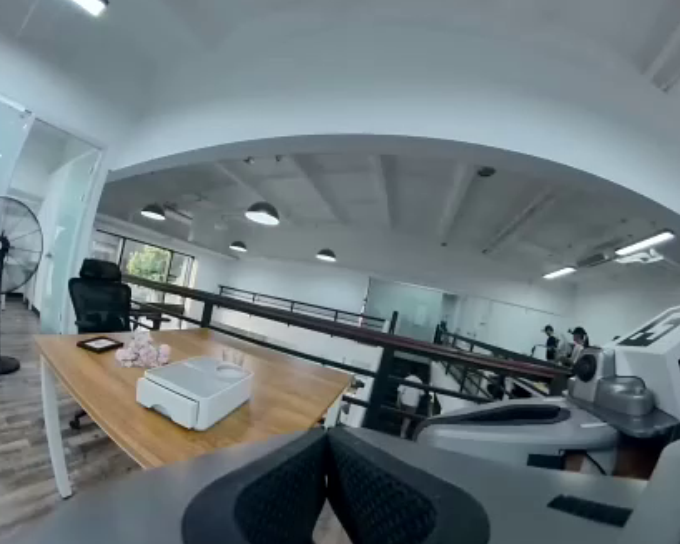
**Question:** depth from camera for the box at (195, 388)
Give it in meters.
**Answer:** approximately 0.5 meters

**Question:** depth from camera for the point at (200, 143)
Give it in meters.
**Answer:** approximately 2.0 meters

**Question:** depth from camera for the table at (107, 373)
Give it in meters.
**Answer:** approximately 0.5 meters

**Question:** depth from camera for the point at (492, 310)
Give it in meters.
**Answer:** approximately 6.1 meters

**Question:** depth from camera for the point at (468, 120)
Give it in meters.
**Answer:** approximately 1.4 meters

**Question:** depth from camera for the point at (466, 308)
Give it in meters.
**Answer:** approximately 6.3 meters

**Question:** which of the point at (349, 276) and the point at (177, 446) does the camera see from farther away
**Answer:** the point at (349, 276)

